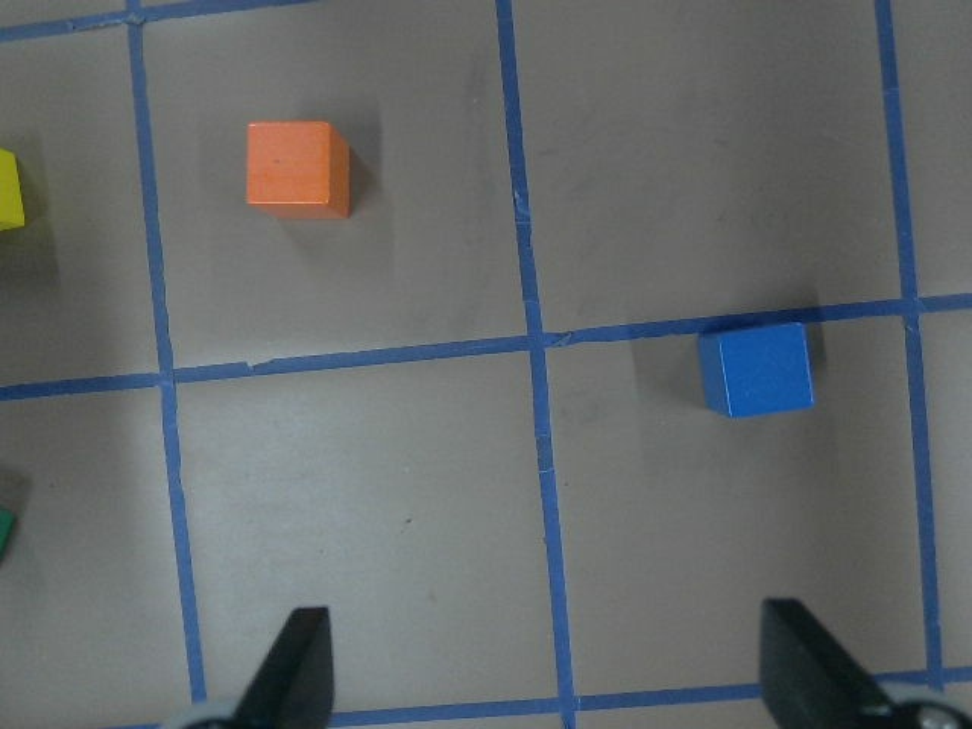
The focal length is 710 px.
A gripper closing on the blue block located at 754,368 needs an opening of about 5.9cm.
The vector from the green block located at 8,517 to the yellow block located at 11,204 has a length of 20.8cm.
